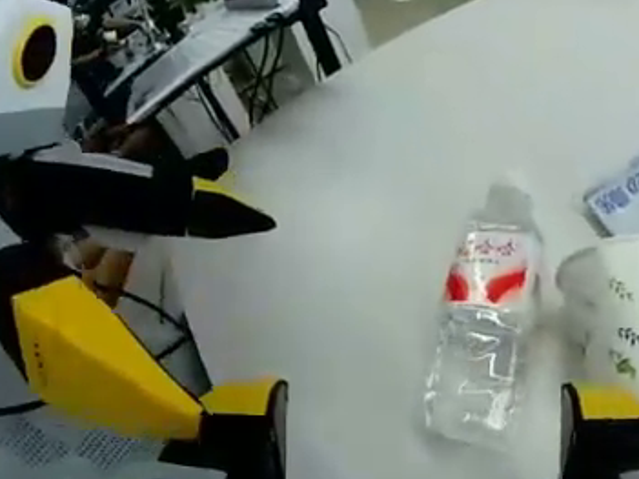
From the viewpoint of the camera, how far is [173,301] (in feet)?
1.31

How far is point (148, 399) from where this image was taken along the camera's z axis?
0.218ft

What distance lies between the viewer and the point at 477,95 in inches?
15.14

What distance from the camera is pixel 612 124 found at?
0.27 meters

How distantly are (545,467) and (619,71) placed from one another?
425 millimetres

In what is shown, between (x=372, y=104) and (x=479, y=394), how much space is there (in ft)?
1.28

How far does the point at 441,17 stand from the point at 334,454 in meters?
0.69

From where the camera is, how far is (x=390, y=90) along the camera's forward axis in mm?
469

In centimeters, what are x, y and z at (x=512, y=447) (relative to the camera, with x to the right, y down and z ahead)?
(9.8, 11.8, 17.0)

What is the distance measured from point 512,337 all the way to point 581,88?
32.3 cm

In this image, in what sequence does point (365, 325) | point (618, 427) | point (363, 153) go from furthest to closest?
point (363, 153)
point (365, 325)
point (618, 427)

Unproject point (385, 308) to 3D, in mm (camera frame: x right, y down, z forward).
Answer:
(45, 49, 268)

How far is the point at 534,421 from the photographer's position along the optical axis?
17.2 cm

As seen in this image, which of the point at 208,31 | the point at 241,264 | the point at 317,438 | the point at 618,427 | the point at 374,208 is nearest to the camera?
the point at 618,427

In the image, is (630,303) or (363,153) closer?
(630,303)

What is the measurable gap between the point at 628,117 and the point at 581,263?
242 mm

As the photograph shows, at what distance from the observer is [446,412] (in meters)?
0.17

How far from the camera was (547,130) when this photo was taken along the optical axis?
30.5 cm

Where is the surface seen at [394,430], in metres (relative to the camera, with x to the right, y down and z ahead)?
(0.039, 0.116, 0.210)

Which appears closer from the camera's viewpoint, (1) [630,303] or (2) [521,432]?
(1) [630,303]

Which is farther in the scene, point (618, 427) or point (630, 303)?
point (630, 303)

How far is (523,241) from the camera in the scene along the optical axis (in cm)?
19.2

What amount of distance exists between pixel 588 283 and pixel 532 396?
3.10 inches
